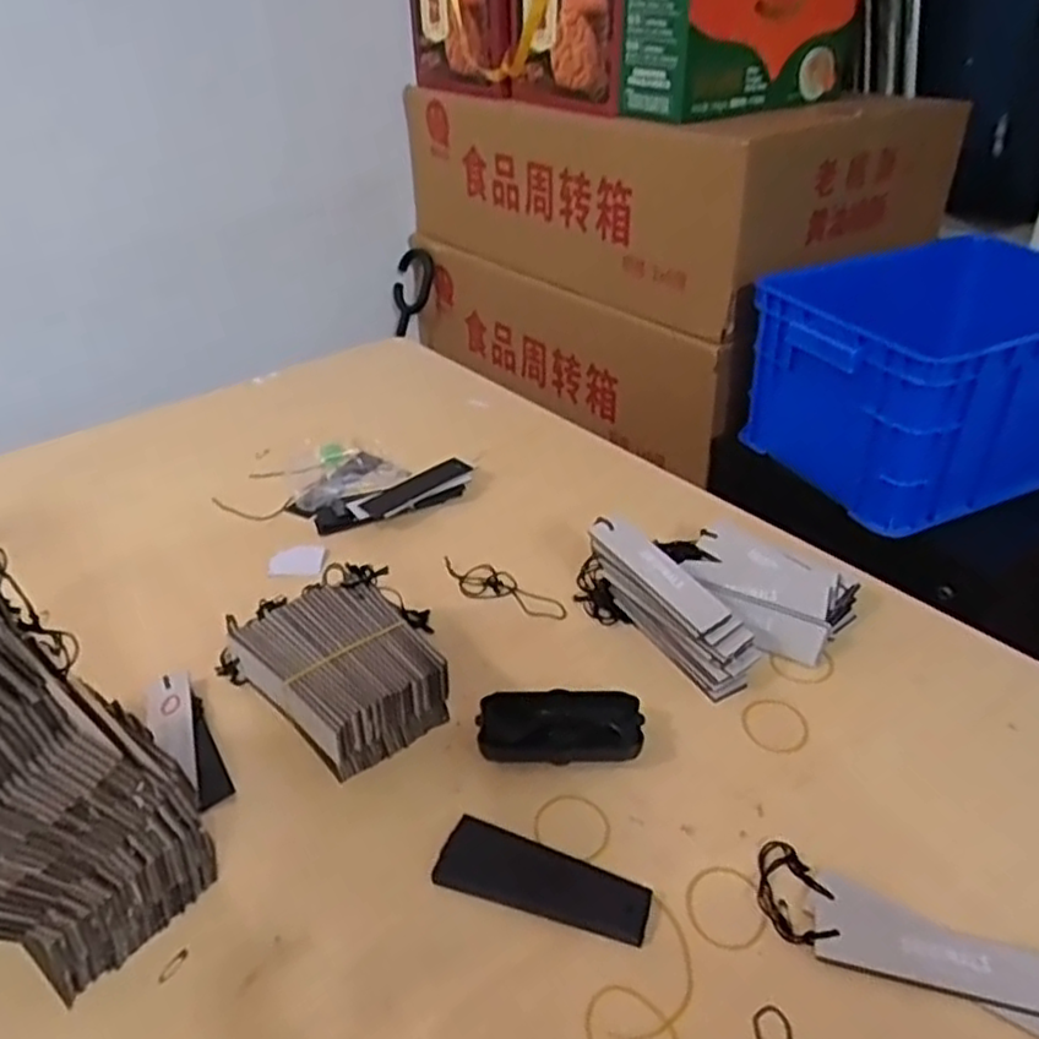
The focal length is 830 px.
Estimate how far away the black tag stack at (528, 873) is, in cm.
49.2
